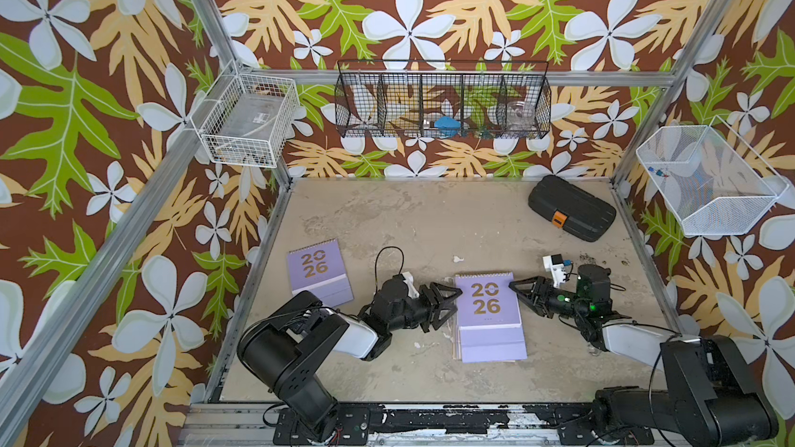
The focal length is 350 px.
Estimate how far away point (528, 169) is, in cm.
124.7
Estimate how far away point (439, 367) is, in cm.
84.3
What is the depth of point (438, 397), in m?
0.799
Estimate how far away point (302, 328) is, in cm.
53.2
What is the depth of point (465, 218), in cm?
113.4
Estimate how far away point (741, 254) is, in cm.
75.5
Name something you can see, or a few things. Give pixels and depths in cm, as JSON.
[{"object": "black base rail", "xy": [574, 424], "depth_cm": 75.6}, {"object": "blue object in basket", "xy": [448, 128], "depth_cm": 94.5}, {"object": "black tool case orange latch", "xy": [583, 215], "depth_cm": 106.1}, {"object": "black wire basket back", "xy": [399, 99], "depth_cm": 100.9}]
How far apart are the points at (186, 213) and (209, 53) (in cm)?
40.7
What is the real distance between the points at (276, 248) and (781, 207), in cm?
121.6
